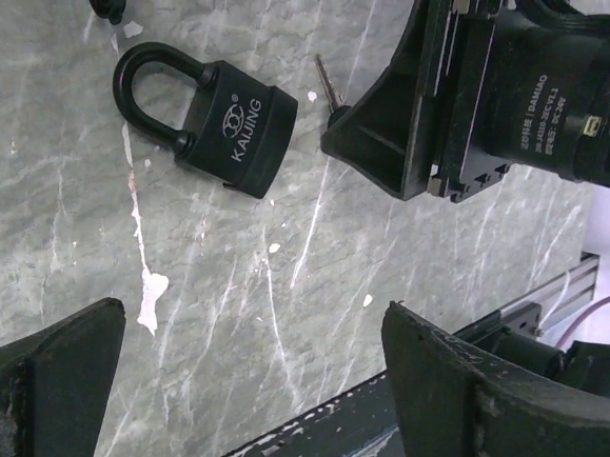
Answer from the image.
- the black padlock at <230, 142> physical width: 5.1 centimeters.
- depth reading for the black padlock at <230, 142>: 22.0 centimeters.
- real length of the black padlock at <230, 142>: 8.8 centimeters.
